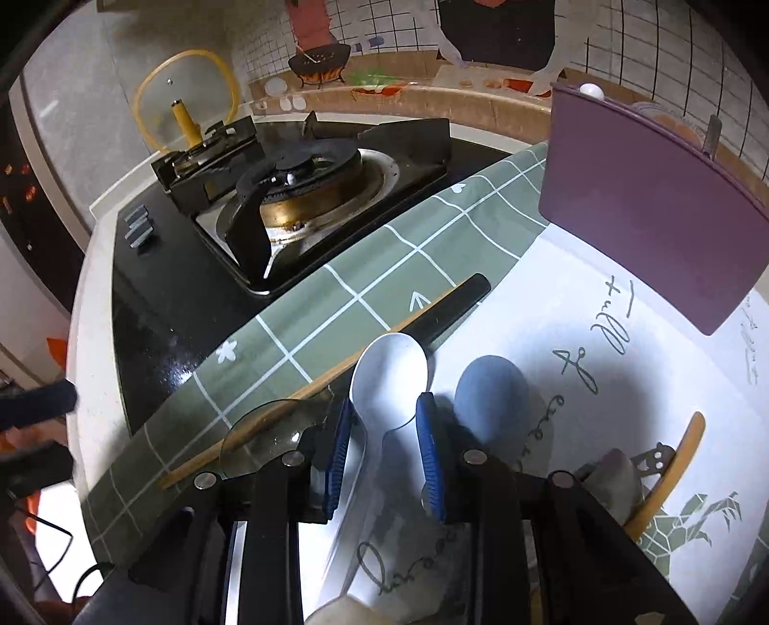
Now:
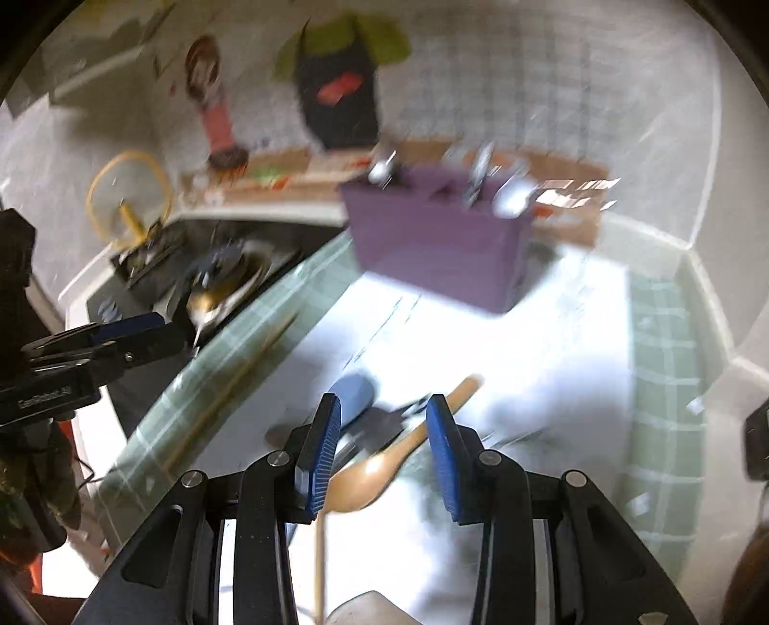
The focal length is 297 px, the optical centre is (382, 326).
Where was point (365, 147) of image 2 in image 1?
[525, 69]
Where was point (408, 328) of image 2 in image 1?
[629, 326]
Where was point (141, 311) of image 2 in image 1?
[180, 222]
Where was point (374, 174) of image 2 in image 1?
[587, 90]
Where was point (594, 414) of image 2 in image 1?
out of view
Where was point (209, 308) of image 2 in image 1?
[291, 224]
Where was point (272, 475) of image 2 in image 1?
on the gripper
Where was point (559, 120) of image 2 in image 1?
out of view
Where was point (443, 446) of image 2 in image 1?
on the gripper
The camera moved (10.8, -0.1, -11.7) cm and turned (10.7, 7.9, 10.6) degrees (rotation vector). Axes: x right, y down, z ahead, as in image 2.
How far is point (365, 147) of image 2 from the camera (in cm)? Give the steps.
Same point in image 1: (525, 69)
Lens distortion: too large to triangulate
Estimated depth ≈ 40.9 cm
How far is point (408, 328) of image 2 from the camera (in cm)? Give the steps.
Same point in image 1: (629, 326)
Lens distortion: too large to triangulate
Estimated depth ≈ 27.2 cm
